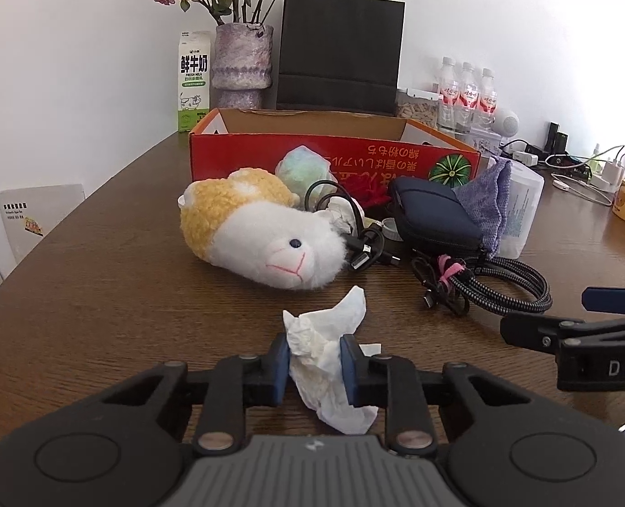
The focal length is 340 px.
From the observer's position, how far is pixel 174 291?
21.4 centimetres

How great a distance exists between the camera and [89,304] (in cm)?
19.2

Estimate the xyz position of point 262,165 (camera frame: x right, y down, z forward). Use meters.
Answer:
(-0.050, -0.089, 0.331)

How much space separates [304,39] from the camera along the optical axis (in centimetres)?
60.6

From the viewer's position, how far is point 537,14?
2.071 ft

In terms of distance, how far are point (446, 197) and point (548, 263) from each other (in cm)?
13.5

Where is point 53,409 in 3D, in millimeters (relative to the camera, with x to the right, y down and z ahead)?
(-132, 78, 121)

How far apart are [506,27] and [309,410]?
101.9 centimetres

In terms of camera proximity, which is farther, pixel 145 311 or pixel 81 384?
pixel 145 311

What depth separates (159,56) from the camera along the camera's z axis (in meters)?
0.677

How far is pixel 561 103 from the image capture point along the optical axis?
2.529 feet

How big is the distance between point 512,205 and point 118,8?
0.948 m

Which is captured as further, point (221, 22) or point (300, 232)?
point (221, 22)

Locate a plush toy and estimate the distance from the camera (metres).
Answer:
(269, 231), 0.200 metres

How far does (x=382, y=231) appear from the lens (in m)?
0.287

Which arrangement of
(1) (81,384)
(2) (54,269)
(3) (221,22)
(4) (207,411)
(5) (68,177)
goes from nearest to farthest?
(4) (207,411)
(1) (81,384)
(2) (54,269)
(3) (221,22)
(5) (68,177)

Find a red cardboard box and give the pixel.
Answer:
(333, 154)

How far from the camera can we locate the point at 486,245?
0.825 ft

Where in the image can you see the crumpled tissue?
[328, 354]

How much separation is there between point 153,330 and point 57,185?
0.959 metres
